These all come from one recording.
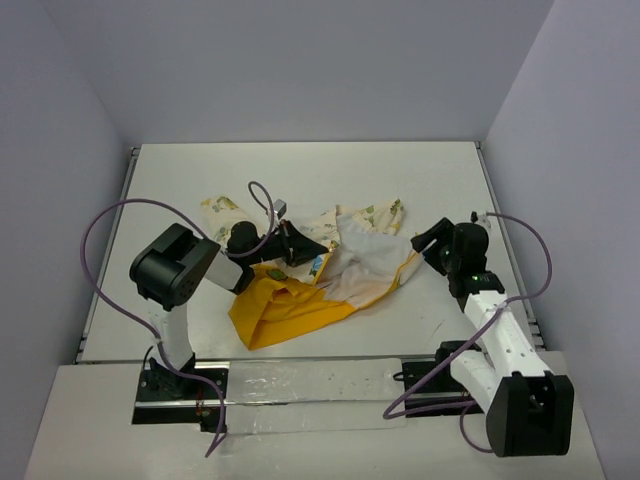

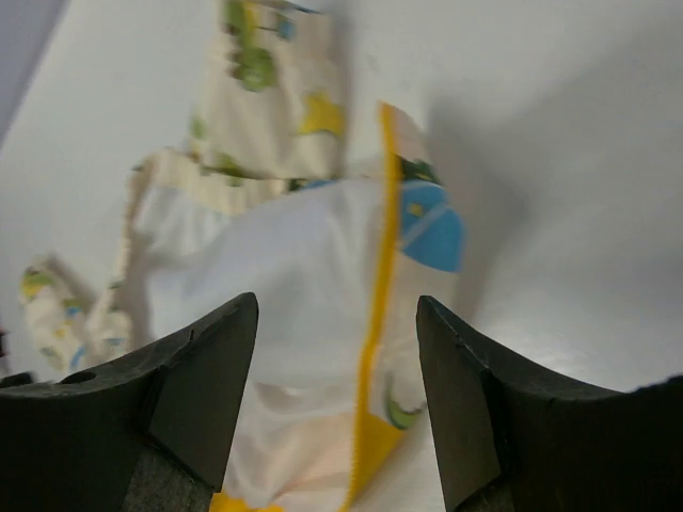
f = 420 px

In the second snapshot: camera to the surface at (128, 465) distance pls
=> 6.6 centimeters
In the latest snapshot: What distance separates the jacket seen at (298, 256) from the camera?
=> 20.0 centimeters
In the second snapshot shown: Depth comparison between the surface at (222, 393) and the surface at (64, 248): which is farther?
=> the surface at (64, 248)
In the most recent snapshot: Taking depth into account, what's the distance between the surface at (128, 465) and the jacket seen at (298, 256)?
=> 13.8 centimeters
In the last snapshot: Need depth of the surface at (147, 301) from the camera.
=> 28.2 centimeters
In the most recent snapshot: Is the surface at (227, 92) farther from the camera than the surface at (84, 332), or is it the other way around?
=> the surface at (84, 332)
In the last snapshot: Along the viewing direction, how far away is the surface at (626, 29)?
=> 17.1 centimeters
